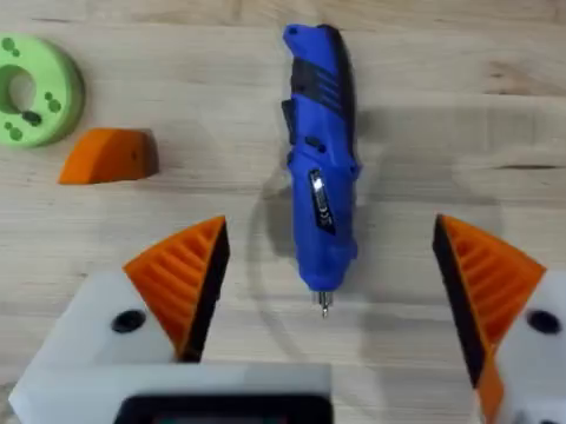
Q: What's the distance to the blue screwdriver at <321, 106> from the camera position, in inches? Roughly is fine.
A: 12 in
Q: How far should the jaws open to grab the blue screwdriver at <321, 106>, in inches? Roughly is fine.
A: 2 in
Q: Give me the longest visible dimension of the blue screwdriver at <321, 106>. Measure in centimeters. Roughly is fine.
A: 22 cm
